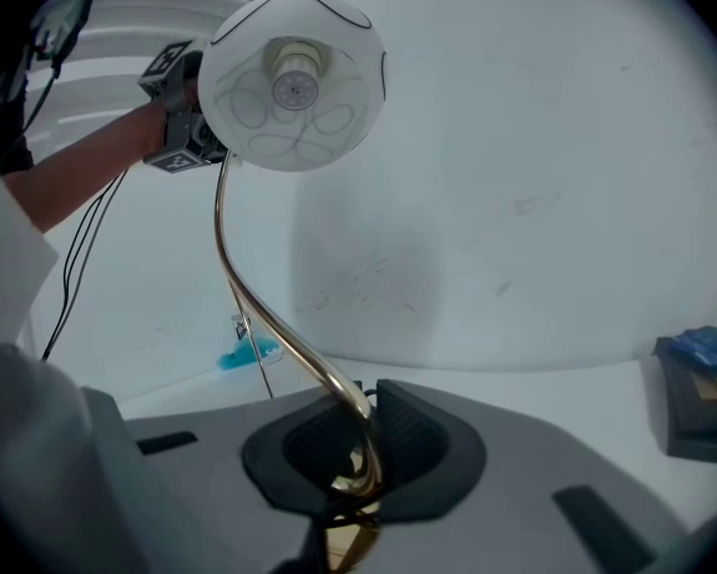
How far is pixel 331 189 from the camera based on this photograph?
12.94 inches

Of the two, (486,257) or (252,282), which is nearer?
(486,257)

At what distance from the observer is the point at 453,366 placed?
0.731ft

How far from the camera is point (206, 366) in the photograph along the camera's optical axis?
1.512 feet

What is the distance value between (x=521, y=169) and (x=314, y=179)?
1.142ft

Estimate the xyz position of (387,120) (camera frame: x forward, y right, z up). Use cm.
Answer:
(23.4, 4.3, 25.6)

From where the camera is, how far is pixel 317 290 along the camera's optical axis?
1.284 ft

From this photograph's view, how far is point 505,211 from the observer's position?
0.17 m

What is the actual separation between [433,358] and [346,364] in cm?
15.6

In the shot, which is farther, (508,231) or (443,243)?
(443,243)

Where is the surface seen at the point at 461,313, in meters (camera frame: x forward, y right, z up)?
(0.214, 0.128, -0.033)

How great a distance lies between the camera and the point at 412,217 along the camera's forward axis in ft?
0.79

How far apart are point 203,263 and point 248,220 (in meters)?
0.21

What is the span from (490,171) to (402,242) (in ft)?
0.47

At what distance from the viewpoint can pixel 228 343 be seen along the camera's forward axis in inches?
20.49

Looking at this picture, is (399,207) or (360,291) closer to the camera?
(399,207)

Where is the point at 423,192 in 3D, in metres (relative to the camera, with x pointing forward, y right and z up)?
(0.224, 0.084, 0.123)

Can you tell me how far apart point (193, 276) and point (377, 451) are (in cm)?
66.6

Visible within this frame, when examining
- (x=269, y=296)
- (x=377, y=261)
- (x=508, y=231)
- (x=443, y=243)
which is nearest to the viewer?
(x=508, y=231)

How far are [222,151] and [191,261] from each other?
1.558ft

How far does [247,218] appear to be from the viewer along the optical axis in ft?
1.93

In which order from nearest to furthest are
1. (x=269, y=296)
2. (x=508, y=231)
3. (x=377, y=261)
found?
(x=508, y=231), (x=377, y=261), (x=269, y=296)

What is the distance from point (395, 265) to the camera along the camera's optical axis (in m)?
0.27
